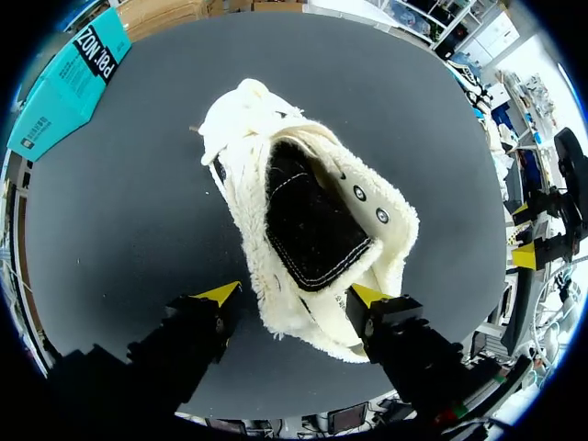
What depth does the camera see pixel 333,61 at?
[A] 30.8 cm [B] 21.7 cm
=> [B]
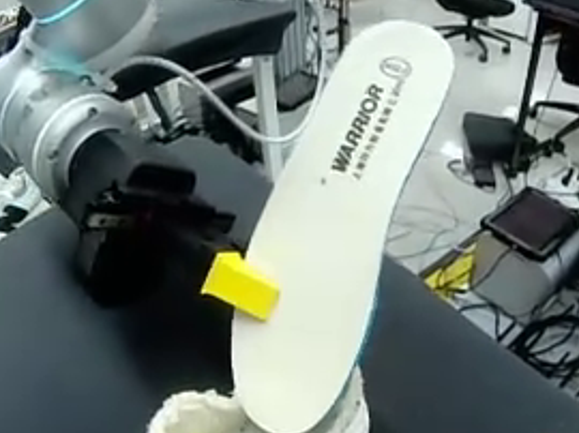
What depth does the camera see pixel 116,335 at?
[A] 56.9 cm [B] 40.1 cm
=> [B]
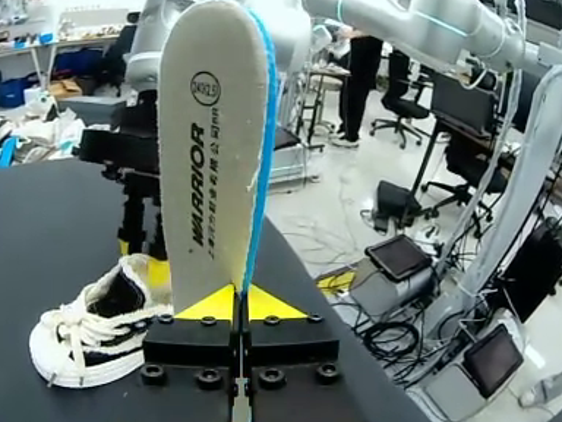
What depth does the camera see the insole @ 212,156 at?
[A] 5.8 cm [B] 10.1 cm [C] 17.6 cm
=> [B]
